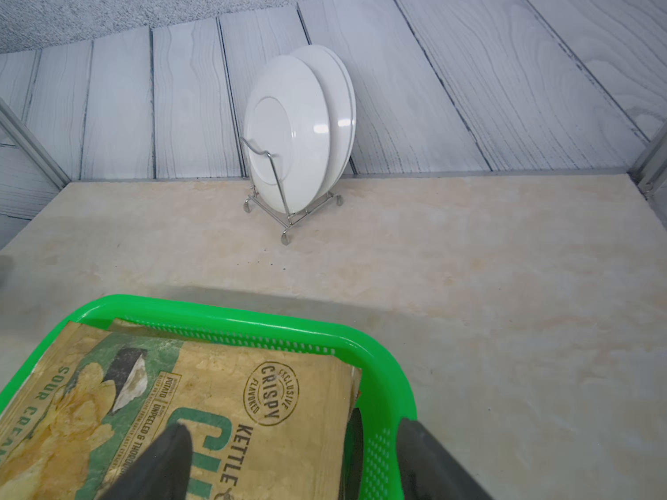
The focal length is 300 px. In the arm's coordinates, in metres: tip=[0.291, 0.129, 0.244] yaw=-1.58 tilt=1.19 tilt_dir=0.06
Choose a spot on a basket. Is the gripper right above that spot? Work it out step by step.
Basket: at (243, 319)
Going straight down, the gripper lands at: (333, 485)
Offset right in the image ≈ -0.078 m
Offset up in the image ≈ 0.125 m
Image right, in the arm's axes = (cos(yaw), sin(yaw)) = (cos(-1.58), sin(-1.58)) = (-0.009, -1.000)
Image up, in the arm's axes = (-sin(yaw), cos(yaw)) = (1.000, -0.009)
Move = offset right × image right + offset up × image up = -0.078 × (-0.009, -1.000) + 0.125 × (1.000, -0.009) = (0.126, 0.077) m
Goal = tip + move = (0.291, 0.129) + (0.126, 0.077) = (0.417, 0.206) m
Distance to move = √(0.126² + 0.077²) = 0.148 m
Lined up (within 0.02 m)? 0.148 ≥ 0.02, so no
